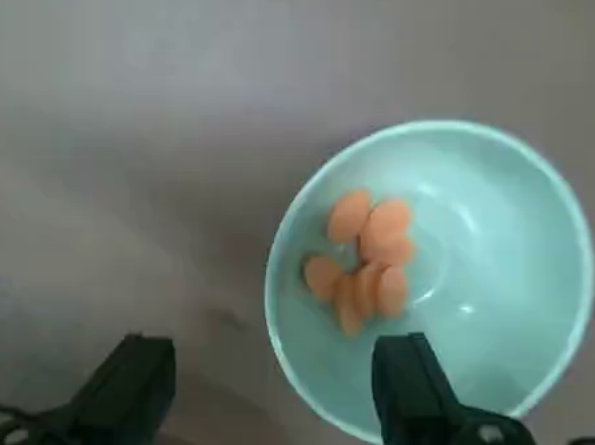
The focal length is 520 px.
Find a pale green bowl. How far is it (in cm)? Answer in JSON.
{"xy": [435, 269], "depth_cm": 23.2}
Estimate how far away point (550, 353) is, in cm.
20.6
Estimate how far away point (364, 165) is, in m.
0.221
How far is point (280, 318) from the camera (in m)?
0.207
